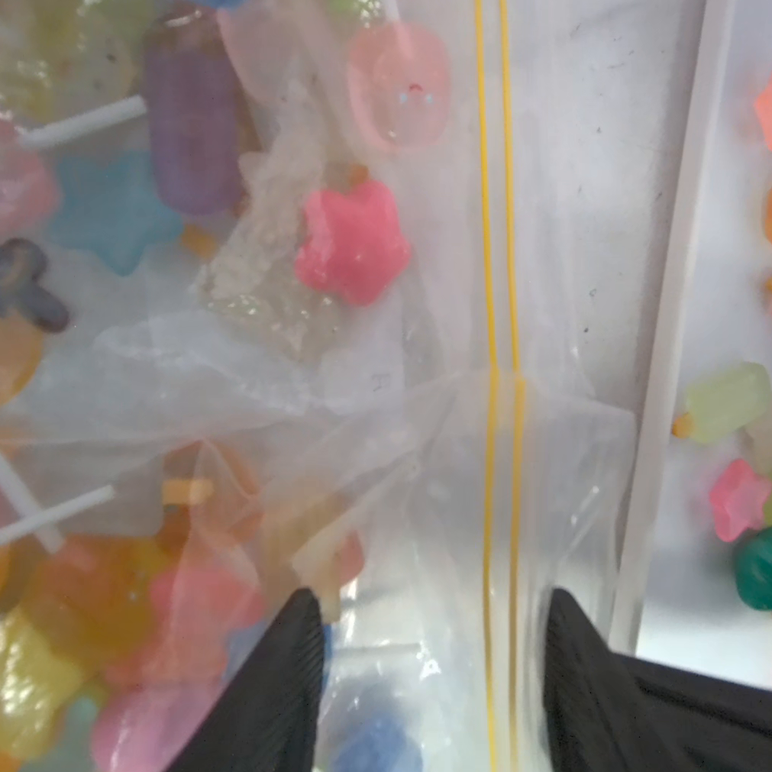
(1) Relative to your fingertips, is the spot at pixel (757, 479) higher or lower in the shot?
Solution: higher
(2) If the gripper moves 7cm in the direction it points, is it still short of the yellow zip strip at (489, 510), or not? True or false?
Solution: false
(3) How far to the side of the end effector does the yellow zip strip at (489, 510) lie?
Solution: right: 1.2cm
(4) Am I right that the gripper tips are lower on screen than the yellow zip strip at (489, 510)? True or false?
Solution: true
